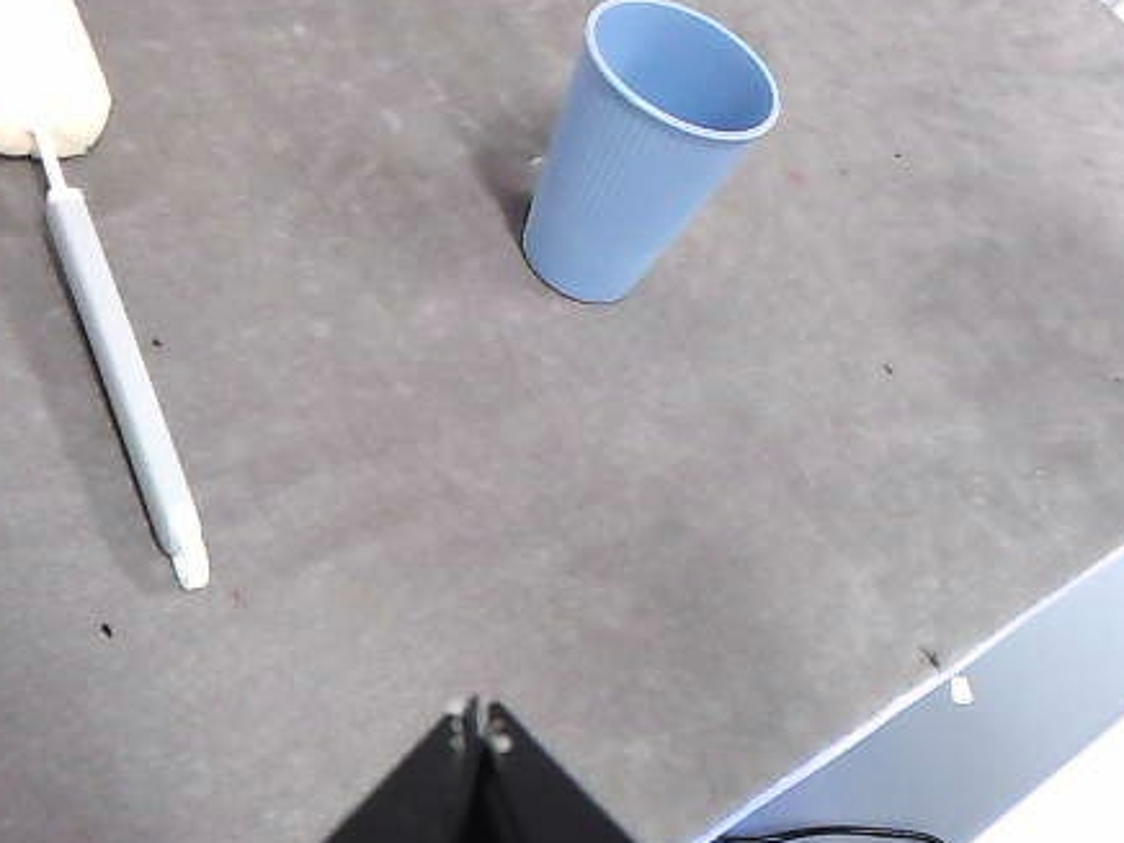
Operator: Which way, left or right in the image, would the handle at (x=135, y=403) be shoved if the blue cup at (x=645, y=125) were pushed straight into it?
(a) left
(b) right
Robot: (a) left
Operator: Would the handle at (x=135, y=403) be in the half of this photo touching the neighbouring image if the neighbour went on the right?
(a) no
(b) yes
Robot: (a) no
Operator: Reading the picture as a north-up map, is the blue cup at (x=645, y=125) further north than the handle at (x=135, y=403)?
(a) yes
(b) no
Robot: (a) yes
